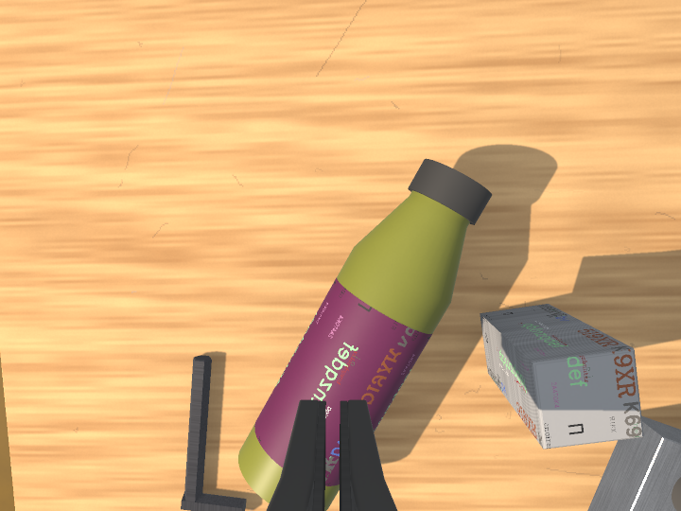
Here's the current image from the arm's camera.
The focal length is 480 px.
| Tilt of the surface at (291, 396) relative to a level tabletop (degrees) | 43 |
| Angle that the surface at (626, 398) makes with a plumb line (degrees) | 90 |
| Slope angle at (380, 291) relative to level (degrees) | 16 |
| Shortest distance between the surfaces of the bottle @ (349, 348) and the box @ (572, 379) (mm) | 19 |
